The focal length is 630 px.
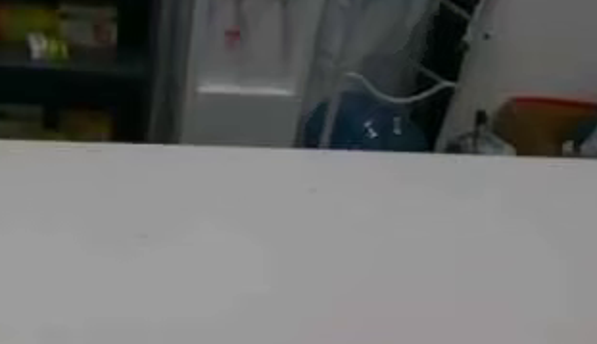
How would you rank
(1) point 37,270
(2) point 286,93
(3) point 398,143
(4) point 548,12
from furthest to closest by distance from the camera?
(4) point 548,12 → (3) point 398,143 → (2) point 286,93 → (1) point 37,270

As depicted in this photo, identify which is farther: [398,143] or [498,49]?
[498,49]

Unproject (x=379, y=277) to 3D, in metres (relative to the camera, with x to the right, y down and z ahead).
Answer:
(0.048, 0.064, 0.386)

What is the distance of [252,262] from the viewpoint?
37.4 cm

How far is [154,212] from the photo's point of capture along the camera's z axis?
1.314 ft

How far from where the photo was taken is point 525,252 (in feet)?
1.470

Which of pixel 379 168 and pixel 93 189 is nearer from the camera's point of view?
pixel 93 189

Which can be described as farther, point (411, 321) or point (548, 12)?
point (548, 12)

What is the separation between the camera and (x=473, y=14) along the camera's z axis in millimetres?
1822

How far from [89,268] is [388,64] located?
5.872 ft

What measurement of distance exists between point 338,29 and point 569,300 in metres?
1.543

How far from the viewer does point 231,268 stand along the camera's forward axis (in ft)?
1.200

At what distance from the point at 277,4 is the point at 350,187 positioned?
1075 mm

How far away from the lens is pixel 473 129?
6.714 ft

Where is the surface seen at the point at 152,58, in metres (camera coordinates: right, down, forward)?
(-0.370, -0.282, 1.594)

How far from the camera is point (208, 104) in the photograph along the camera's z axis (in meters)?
1.529

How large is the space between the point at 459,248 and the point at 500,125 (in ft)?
6.191

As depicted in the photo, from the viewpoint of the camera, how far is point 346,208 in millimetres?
451

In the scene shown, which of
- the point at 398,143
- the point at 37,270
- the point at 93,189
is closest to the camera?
the point at 37,270

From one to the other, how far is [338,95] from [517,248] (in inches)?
54.48

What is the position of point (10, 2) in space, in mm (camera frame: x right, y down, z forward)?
(-729, -427, 1565)

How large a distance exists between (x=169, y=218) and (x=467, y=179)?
25.3 cm

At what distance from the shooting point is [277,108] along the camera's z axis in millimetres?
1589
